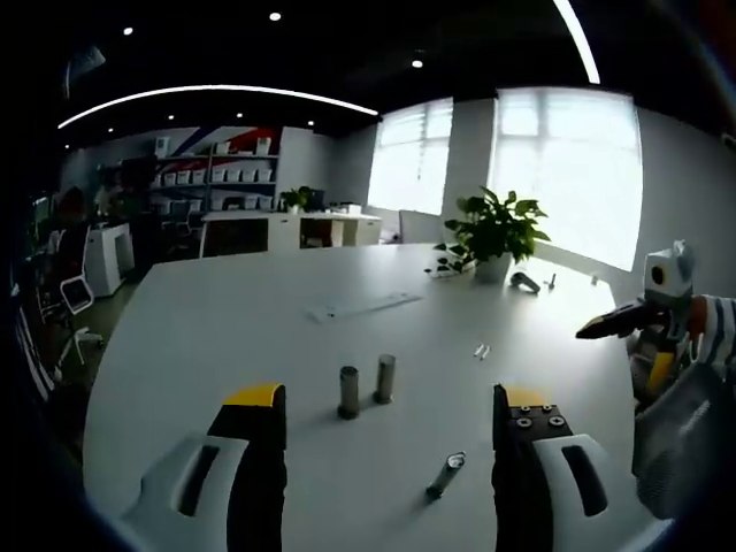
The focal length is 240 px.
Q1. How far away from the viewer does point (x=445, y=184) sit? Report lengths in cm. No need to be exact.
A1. 287 cm

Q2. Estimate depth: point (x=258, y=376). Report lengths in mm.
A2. 280 mm

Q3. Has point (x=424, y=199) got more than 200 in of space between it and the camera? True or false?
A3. false

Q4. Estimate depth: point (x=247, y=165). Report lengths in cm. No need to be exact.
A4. 399 cm

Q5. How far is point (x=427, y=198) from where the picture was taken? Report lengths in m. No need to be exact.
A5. 3.29 m

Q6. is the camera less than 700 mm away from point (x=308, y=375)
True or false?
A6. true

